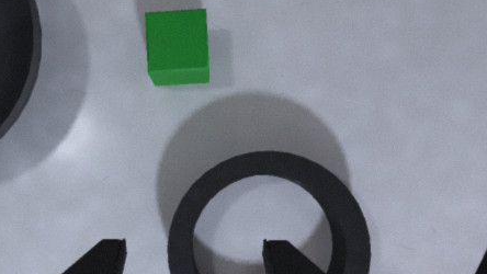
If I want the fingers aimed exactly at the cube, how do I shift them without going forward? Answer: 0.009 metres to the left and 0.034 metres up in the end effector's frame.
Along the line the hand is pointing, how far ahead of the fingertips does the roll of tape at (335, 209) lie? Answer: I'd say 0.075 metres.
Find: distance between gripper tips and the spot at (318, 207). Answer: Approximately 0.127 metres.
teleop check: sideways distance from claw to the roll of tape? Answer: Estimate: 0.069 metres to the right.
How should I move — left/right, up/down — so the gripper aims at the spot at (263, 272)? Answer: 0.038 metres to the right and 0.080 metres down to line up with the spot at (263, 272).
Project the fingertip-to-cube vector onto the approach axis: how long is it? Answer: 0.111 metres from the fingertips.
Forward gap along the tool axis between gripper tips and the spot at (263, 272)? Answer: 0.080 metres or so.
